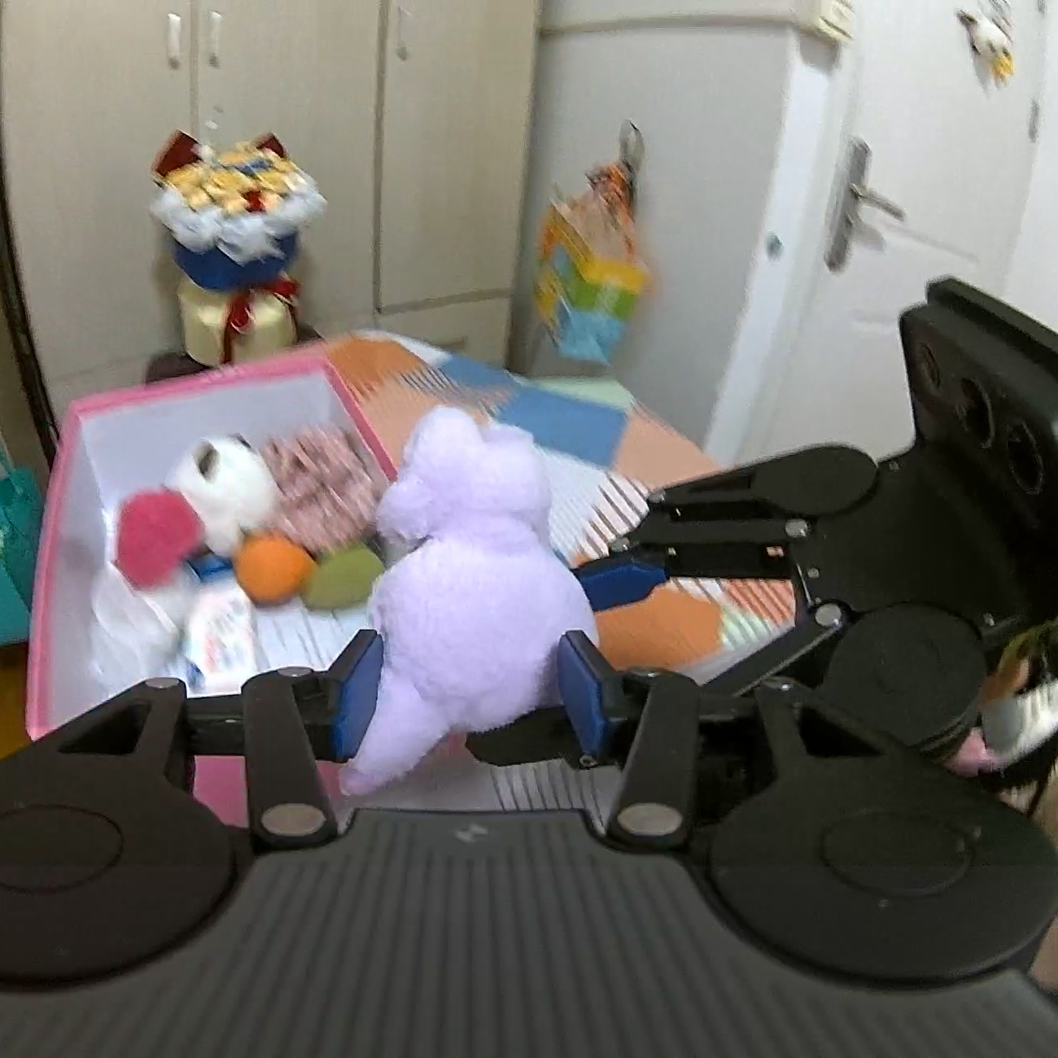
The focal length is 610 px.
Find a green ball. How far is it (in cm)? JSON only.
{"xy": [343, 579], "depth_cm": 38.0}
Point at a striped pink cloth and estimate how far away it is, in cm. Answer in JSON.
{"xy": [319, 489], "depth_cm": 39.0}
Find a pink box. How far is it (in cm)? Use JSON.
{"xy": [54, 570], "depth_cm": 26.2}
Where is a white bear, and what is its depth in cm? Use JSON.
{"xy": [225, 489], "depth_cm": 35.6}
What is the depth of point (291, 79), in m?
0.856
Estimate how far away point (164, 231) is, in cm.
91.0
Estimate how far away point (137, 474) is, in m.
0.424
